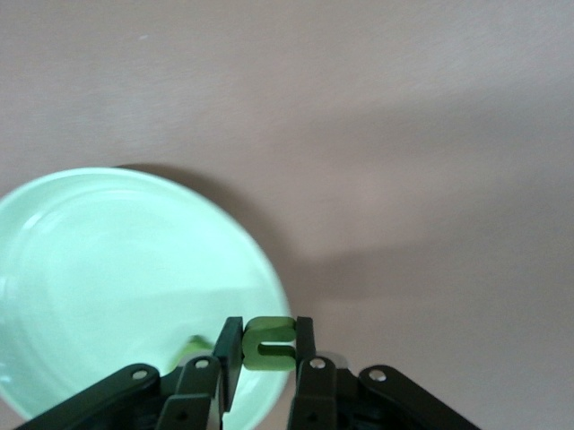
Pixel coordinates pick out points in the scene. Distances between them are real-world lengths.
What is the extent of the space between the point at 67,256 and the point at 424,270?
8.86 inches

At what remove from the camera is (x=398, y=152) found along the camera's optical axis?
7.80 inches

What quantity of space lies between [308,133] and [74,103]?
0.443 ft

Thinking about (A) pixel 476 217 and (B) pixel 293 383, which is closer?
(A) pixel 476 217

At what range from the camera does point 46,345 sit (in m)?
0.234

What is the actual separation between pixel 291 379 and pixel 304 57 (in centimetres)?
20.6

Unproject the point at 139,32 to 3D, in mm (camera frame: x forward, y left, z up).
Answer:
(187, 81, 101)

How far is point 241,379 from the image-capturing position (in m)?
0.232

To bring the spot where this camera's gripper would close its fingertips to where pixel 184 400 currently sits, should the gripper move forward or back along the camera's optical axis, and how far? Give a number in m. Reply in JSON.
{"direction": "back", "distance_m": 0.073}

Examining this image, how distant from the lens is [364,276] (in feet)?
0.718

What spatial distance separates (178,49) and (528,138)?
200mm

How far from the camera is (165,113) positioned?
197 millimetres

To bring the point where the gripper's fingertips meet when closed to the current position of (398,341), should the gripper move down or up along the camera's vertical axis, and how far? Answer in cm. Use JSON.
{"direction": "down", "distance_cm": 2.0}

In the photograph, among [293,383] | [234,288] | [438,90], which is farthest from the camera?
[293,383]

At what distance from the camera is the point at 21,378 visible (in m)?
0.228

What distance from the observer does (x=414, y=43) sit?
18.3 centimetres

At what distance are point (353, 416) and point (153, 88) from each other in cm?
18.7

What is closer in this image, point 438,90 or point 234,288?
point 438,90

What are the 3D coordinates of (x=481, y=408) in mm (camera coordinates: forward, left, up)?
(242, -135, -134)

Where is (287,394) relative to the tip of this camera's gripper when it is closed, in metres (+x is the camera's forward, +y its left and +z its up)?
(0.080, -0.009, -0.062)

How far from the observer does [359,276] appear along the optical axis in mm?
219

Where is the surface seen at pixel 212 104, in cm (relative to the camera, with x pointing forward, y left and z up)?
(19.5, 4.4, 6.4)

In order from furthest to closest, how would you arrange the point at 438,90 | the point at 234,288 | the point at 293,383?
the point at 293,383 > the point at 234,288 > the point at 438,90

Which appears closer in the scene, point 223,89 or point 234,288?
point 223,89

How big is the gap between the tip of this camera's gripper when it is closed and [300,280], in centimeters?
6.3

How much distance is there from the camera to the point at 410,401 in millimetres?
97

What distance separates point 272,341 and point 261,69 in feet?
0.462
